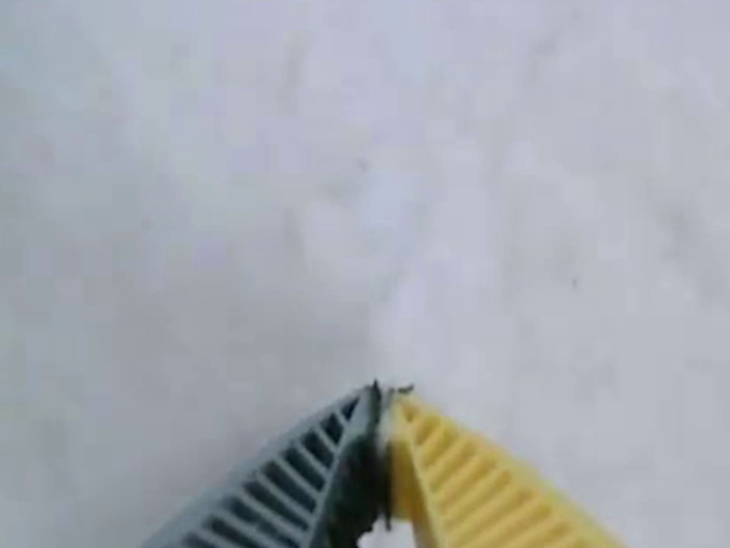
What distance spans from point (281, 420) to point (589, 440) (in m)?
0.056

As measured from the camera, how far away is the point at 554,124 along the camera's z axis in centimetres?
15.0

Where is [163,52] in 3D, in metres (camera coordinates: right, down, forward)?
(-0.037, -0.041, 0.153)

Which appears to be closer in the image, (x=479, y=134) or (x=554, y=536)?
(x=554, y=536)

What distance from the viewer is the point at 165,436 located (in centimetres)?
14.7

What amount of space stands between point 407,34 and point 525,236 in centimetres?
4.4

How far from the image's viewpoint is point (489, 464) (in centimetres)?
10.6

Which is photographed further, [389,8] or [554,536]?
[389,8]

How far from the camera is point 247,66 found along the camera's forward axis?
15.3 centimetres

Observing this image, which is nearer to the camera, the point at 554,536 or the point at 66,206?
the point at 554,536

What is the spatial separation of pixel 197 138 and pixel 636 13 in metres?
0.087

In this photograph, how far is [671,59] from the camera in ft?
0.492

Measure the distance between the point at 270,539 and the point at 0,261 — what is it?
0.276ft

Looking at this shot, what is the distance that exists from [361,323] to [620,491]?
56mm

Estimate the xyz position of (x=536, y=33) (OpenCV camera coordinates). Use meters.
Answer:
(0.033, -0.046, 0.151)

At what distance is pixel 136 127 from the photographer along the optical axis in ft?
0.499

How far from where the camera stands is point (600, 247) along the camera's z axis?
0.483ft

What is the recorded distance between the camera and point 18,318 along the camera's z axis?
149 millimetres

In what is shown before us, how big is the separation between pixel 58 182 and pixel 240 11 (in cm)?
4.6

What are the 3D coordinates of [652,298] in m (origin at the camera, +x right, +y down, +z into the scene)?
(0.053, 0.005, 0.146)

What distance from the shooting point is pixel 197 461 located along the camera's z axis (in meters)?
0.146
